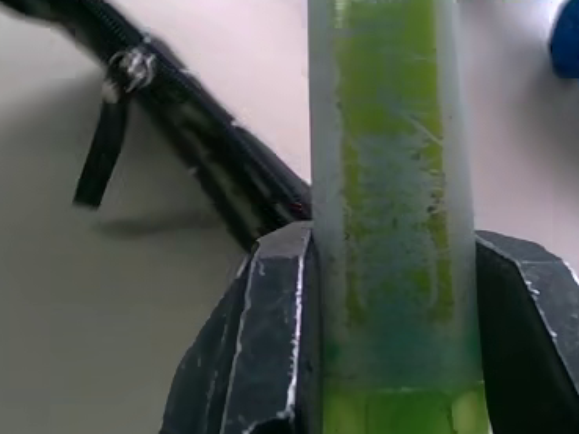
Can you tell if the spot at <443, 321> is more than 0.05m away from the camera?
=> yes
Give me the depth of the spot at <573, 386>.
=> Approximately 0.060m.
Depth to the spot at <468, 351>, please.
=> 0.085m, roughly.
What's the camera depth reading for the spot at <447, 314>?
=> The depth is 0.085m.
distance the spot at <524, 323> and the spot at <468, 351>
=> Roughly 0.016m.
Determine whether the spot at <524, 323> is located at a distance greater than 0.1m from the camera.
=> no
